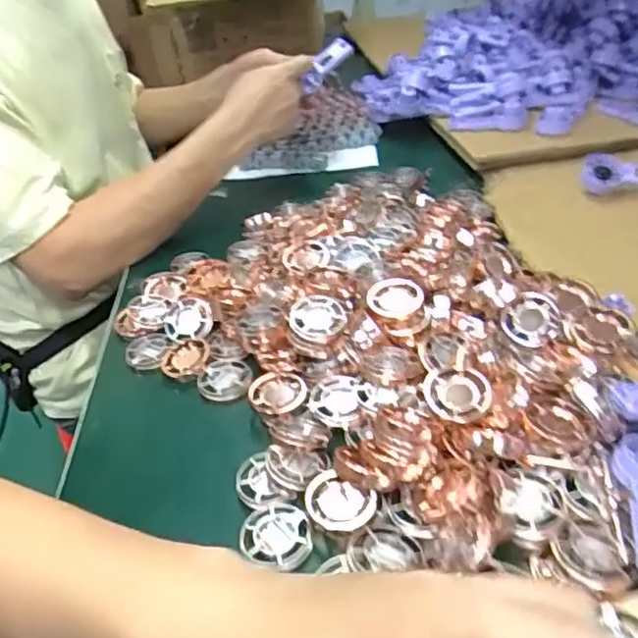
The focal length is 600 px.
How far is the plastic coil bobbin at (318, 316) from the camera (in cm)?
44.0
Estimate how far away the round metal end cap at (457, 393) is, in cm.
36.5
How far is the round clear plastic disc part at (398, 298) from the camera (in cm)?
44.5
